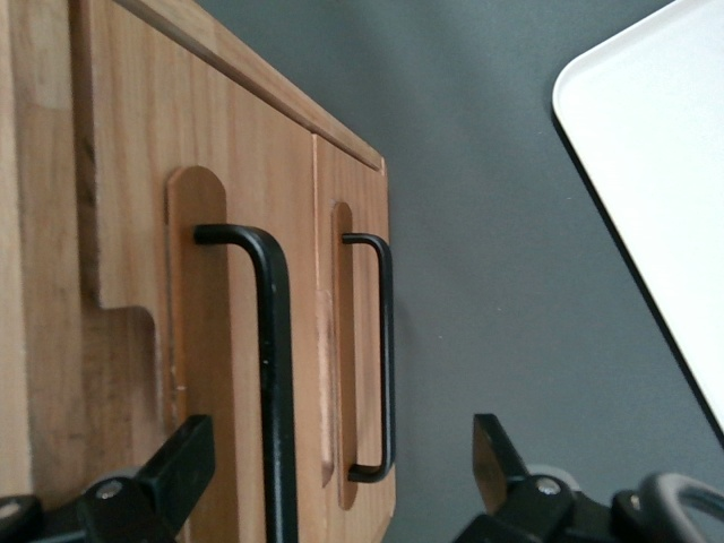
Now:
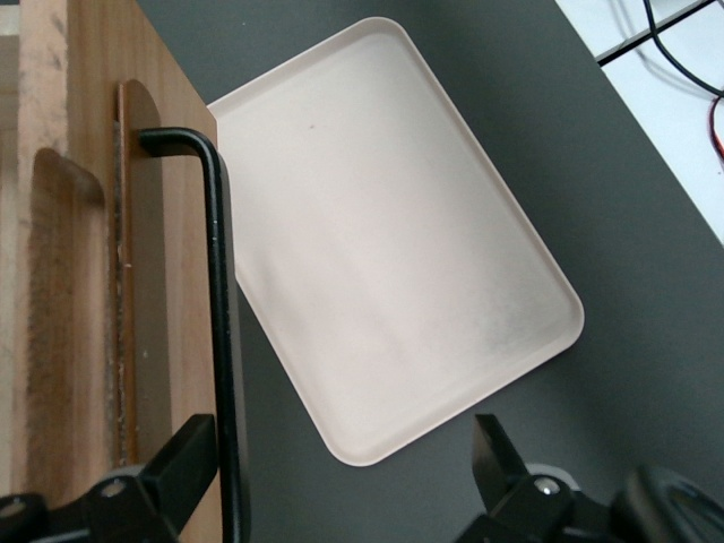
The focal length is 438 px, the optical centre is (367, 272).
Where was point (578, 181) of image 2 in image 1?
out of view
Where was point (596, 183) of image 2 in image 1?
out of view
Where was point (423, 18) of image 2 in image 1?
out of view
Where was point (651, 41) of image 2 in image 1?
out of view
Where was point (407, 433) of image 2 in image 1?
out of view
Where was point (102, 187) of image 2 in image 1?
moved
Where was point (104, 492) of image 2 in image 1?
on the gripper
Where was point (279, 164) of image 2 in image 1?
[708, 115]
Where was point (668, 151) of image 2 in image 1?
out of view
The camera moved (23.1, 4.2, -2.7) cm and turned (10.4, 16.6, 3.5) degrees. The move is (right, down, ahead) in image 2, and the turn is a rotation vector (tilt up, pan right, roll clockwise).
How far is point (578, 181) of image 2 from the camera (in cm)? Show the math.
In image 1: out of view, so can't triangulate
Estimated depth ~ 41.7 cm
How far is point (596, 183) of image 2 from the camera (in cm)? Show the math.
In image 1: out of view, so can't triangulate
Estimated depth ~ 41.7 cm
